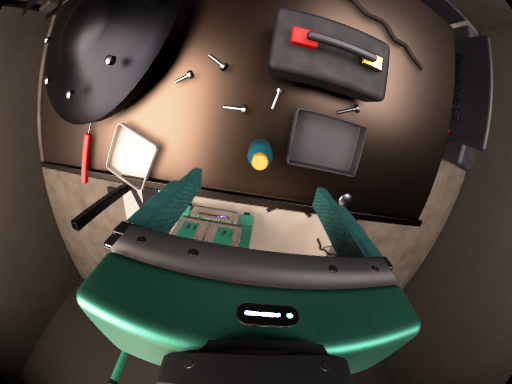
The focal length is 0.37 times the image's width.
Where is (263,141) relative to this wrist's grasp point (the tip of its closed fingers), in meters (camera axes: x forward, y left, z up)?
(0.192, -0.013, 0.104)

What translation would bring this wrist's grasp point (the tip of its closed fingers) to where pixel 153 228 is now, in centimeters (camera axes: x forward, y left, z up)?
(-10.7, 6.5, -2.7)

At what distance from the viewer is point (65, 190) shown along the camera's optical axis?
1.38 metres

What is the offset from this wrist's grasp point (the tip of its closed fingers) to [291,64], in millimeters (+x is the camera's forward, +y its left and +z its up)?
(81, -62, 229)

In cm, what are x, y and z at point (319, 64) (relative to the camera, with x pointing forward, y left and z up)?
(28.6, -11.9, 23.9)

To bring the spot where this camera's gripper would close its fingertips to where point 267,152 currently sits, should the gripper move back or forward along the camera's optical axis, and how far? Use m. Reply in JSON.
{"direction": "forward", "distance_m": 0.147}

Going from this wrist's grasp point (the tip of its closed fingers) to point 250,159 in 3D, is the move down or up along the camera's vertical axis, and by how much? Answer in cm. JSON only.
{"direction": "up", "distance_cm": 5.8}

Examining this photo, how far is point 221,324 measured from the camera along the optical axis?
0.04 m

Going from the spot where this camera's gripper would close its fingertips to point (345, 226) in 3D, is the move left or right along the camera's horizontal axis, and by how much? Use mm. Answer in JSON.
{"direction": "right", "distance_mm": 64}

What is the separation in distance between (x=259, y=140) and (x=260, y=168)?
10.6cm

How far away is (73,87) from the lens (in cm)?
29.7

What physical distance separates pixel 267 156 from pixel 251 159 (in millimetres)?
31

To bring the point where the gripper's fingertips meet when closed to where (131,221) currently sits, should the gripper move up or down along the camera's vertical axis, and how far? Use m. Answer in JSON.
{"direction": "down", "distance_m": 0.022}

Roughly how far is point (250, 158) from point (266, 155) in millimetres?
33

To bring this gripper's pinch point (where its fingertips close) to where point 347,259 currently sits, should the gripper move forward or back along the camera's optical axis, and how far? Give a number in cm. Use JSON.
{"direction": "back", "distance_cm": 13.0}

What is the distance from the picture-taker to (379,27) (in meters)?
0.29

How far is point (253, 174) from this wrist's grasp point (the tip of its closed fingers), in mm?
267

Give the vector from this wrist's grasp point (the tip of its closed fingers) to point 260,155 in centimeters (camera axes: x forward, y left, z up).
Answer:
(11.2, -0.4, 5.7)

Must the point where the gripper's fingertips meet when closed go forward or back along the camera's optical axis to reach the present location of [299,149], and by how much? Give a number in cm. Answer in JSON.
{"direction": "forward", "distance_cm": 23.2}

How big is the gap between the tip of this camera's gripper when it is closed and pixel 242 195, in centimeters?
27.2
